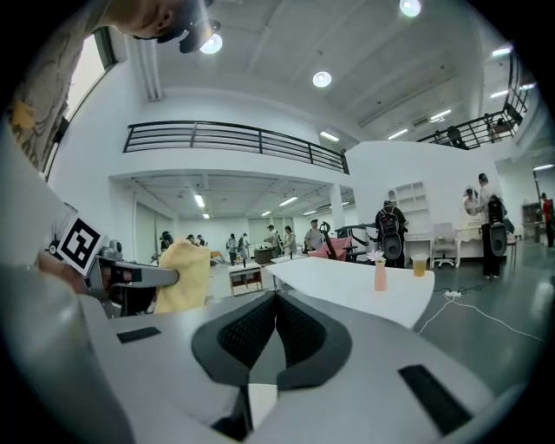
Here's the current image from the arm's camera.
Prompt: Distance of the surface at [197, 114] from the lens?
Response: about 226 cm

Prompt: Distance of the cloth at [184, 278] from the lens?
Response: about 19 cm

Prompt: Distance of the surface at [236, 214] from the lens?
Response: about 560 cm

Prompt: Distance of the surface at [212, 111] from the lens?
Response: about 242 cm

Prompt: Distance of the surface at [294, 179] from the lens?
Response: about 299 cm

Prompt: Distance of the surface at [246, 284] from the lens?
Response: about 233 cm

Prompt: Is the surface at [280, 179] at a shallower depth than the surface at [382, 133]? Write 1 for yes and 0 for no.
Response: 1

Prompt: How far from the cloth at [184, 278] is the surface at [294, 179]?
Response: about 310 cm

